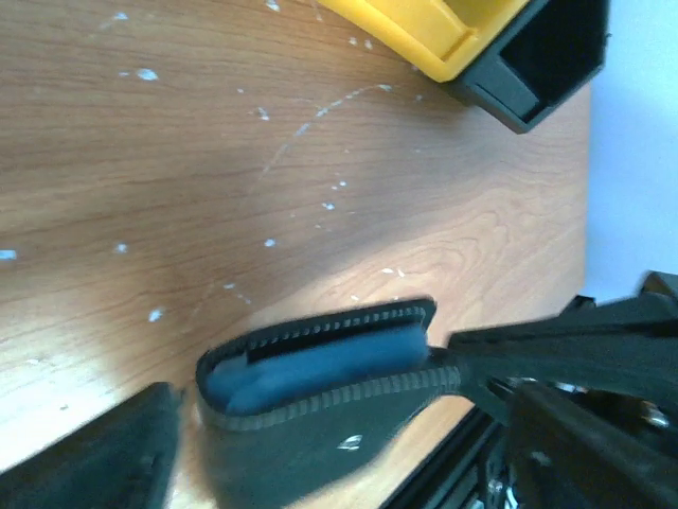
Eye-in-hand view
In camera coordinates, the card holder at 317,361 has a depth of 11.6 cm.
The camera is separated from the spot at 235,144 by 16.9 cm.
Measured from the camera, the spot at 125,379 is 14.4 cm away.
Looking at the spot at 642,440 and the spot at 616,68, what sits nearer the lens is the spot at 642,440.
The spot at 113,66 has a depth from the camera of 13.4 cm.
